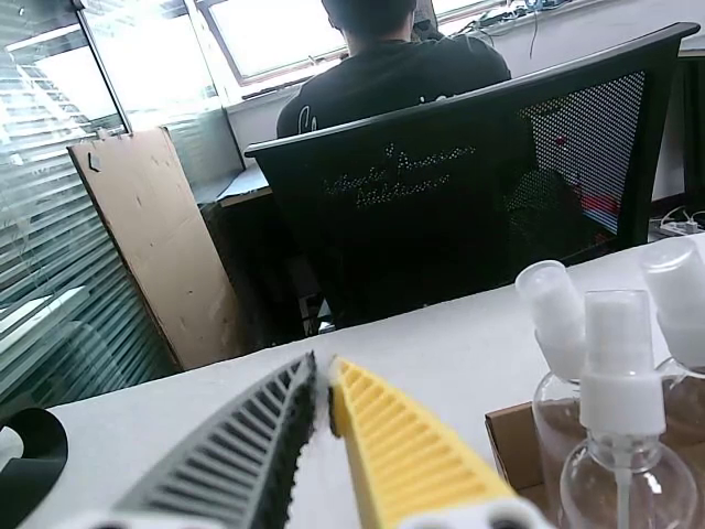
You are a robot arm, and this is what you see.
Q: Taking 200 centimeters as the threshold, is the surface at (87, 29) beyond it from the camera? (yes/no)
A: no
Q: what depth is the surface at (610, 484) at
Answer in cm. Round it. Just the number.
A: 16
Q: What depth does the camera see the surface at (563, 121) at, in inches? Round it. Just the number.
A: 21
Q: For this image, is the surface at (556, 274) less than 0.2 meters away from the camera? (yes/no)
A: yes
